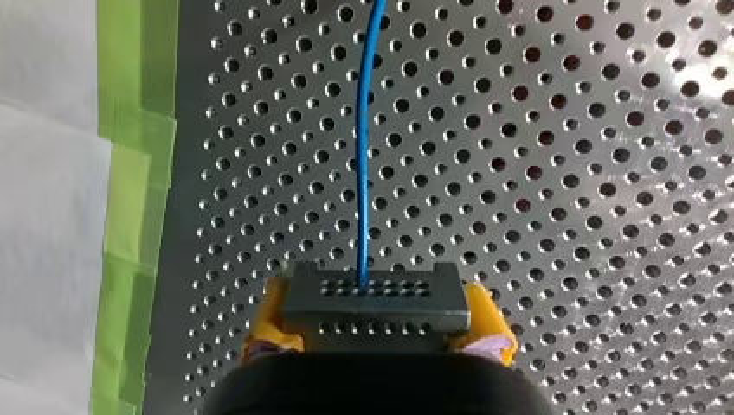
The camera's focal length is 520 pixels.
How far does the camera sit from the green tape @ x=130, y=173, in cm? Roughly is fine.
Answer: 34 cm.
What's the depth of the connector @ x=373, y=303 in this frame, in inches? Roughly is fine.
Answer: 5 in.
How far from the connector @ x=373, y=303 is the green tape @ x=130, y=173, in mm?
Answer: 272 mm.
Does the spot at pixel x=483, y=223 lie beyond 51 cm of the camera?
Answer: No.
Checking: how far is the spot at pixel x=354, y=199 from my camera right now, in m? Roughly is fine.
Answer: 0.32 m.
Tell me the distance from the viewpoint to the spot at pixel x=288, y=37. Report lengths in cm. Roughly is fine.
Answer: 29 cm.
